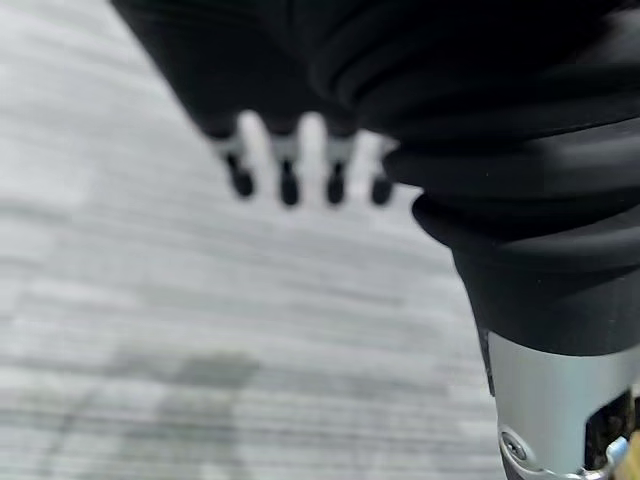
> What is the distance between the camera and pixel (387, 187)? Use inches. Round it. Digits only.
10
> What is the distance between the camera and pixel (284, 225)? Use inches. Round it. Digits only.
20
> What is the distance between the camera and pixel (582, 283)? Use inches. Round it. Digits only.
3
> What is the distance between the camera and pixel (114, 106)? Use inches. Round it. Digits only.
21
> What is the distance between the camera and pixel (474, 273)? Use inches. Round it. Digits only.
4
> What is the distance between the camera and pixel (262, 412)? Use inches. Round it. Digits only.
15
